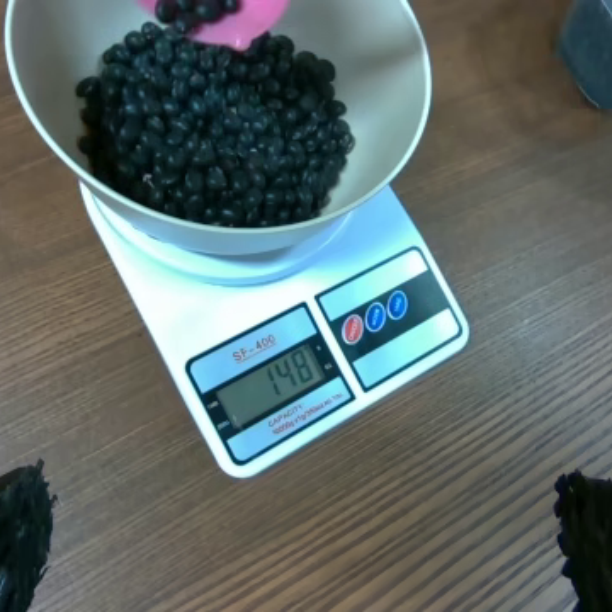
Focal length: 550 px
From where this photo was taken, how far away is the scale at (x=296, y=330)?
Answer:
0.275 meters.
Required end-effector translation to the pink scoop?
Answer:
0.031 meters to the left, 0.076 meters up, 0.161 meters forward.
Given the gripper's current pointing direction, how far ahead of the fingertips is the round white smooth-sided bowl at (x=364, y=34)?
Answer:
0.231 meters.
If the end effector should aim straight at the round white smooth-sided bowl, what in-plane move is needed?
Answer:
0.021 meters to the right, 0.074 meters up.
